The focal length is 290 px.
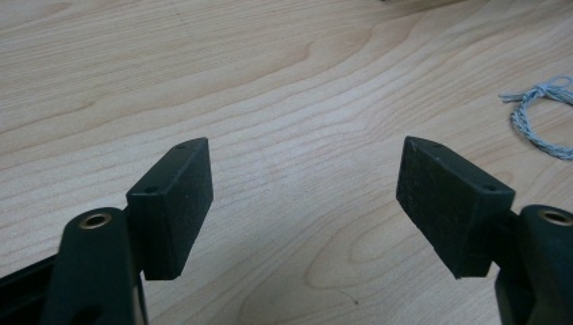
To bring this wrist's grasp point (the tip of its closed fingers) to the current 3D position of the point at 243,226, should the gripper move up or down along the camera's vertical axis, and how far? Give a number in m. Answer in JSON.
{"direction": "down", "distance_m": 0.033}

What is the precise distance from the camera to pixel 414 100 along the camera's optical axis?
178 mm

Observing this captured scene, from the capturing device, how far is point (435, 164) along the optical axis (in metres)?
0.085

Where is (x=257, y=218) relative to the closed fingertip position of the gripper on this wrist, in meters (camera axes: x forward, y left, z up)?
(0.023, 0.018, -0.029)

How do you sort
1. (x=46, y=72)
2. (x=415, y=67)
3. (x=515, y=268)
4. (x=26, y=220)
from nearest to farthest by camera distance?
(x=515, y=268) < (x=26, y=220) < (x=46, y=72) < (x=415, y=67)

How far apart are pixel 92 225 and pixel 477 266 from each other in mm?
97

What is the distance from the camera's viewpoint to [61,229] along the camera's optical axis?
0.393ft

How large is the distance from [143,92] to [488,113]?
204 mm

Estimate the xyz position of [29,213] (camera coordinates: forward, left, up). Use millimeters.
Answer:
(122, 108, -21)

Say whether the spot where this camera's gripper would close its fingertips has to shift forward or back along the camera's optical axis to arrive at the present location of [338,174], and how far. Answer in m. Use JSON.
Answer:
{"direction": "forward", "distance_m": 0.039}

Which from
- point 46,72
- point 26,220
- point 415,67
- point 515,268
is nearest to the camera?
point 515,268

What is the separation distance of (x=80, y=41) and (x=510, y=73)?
0.924 feet

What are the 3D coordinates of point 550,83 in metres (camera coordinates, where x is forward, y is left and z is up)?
(0.193, -0.175, 0.053)

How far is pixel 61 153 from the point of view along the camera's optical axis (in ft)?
0.451

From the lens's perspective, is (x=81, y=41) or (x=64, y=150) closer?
(x=64, y=150)

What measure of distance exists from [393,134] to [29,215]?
17.6 centimetres

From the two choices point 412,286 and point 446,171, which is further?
point 412,286

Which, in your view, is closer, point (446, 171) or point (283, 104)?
point (446, 171)

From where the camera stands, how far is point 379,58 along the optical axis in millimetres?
195

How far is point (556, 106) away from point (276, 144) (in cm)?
18.5

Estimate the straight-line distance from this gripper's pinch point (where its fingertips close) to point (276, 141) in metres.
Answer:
0.047

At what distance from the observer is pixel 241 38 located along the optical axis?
19.2 cm

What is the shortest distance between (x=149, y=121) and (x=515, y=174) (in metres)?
0.196

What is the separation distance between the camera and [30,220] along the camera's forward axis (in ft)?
0.396

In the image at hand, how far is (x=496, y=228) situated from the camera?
71 millimetres

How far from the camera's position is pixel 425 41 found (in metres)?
0.210

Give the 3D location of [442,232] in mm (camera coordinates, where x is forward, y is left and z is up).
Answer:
(83, -44, -20)
